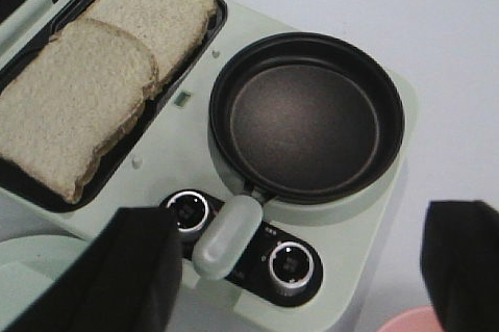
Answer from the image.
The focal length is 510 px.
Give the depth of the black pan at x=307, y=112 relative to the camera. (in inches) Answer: 17.5 inches
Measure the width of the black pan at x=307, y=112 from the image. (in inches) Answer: 6.1 inches
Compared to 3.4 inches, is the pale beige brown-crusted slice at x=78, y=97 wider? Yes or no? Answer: yes
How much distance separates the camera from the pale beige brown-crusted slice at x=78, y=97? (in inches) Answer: 15.6 inches
